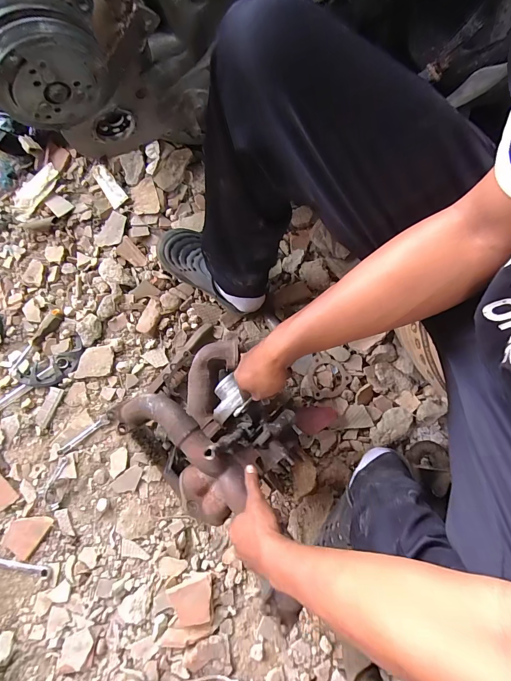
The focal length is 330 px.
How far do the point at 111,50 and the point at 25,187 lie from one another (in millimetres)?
527

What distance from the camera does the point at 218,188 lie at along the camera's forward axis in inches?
18.72

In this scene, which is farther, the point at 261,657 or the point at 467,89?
the point at 261,657

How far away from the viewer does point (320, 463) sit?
0.714 m

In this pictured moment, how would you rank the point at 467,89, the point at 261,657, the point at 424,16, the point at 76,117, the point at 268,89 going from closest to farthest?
the point at 268,89, the point at 76,117, the point at 467,89, the point at 424,16, the point at 261,657

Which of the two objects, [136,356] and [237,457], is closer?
[237,457]

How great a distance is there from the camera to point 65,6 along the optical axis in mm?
295

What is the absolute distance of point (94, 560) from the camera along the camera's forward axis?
0.681m

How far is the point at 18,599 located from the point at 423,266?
91.5 centimetres

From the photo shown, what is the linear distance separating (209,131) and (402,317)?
1.129 ft

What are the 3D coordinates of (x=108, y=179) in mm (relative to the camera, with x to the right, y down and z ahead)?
(-359, -396, 764)

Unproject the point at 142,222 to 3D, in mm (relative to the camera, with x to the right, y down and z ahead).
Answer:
(-274, -290, 770)

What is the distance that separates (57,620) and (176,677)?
247 millimetres

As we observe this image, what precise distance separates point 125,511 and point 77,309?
0.450 meters

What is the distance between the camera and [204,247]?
0.609 metres

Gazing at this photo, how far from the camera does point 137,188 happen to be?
0.778 meters

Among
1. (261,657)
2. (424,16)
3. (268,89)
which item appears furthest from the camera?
(261,657)

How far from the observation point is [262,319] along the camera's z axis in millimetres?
767

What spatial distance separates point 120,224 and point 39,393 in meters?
0.427

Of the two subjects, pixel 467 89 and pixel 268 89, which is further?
pixel 467 89

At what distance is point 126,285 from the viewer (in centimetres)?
74.9

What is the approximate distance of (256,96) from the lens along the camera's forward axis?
0.314 meters

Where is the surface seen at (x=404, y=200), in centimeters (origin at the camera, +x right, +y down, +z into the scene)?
(16.0, -15.4, 35.4)
